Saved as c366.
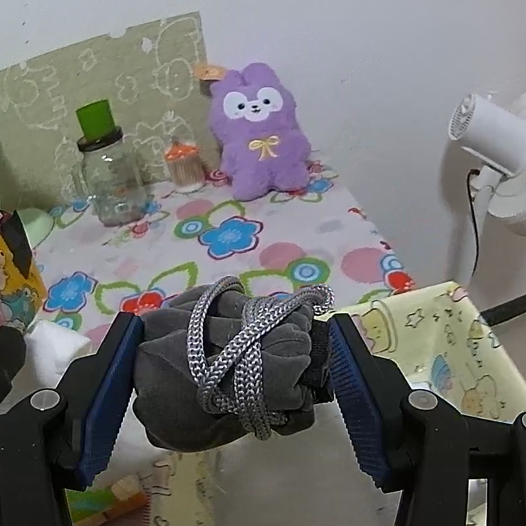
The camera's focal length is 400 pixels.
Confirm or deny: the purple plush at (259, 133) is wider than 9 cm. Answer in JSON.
{"answer": true}
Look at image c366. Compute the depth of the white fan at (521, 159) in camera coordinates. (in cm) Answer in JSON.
{"answer_cm": 55.0}
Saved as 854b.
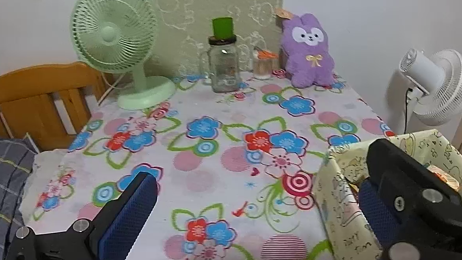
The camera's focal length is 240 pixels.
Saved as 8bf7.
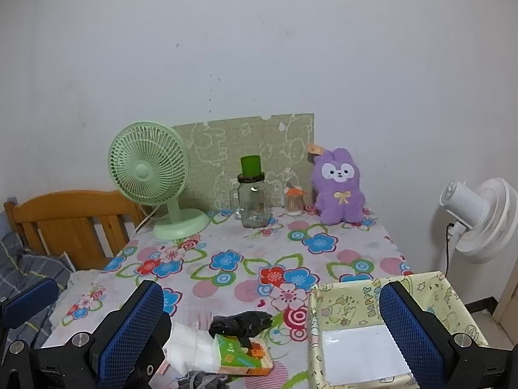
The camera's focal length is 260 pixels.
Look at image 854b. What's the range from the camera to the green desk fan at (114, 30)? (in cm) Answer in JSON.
{"answer_cm": 42.1}
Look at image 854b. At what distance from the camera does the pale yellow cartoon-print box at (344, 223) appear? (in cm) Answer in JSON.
{"answer_cm": 21.2}
